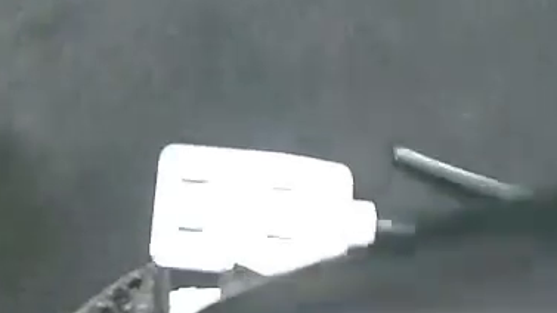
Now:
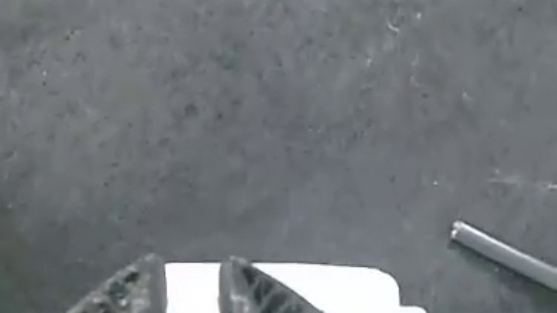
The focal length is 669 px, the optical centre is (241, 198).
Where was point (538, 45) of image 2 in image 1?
[448, 7]
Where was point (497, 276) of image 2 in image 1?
[436, 186]
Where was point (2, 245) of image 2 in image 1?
[48, 190]
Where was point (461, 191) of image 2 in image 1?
[401, 122]
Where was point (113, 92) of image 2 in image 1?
[125, 67]
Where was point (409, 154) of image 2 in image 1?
[358, 96]
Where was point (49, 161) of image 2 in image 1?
[80, 123]
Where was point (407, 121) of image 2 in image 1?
[353, 72]
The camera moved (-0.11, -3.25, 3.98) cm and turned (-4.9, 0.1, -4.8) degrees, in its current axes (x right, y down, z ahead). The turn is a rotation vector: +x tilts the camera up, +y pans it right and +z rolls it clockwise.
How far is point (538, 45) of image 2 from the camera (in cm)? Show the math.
In image 1: (448, 7)
Lens distortion: small
Corrected for the turn = (448, 7) rotated by (4.9, -0.1, 4.8) degrees = (471, -38)
Disparity in y = -38 - 45 = -83 px
Pixels from centre = -38 - 198 = -236 px
Depth = (focal length * move down - pixels from centre * move ahead) / disparity = (669 * (-3.25) - (-236) * 3.98) / (-83) = (-2174.25 - (-939.28)) / (-83) = -1234.97 / (-83) = 14.9 cm
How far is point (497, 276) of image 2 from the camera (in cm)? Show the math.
In image 1: (436, 186)
Lens distortion: small
Corrected for the turn = (436, 186) rotated by (4.9, -0.1, 4.8) degrees = (438, 145)
Disparity in y = 145 - 276 = -131 px
Pixels from centre = 145 - 198 = -53 px
Depth = (focal length * move down - pixels from centre * move ahead) / disparity = (669 * (-3.25) - (-53) * 3.98) / (-131) = (-2174.25 - (-210.94)) / (-131) = -1963.31 / (-131) = 15.0 cm
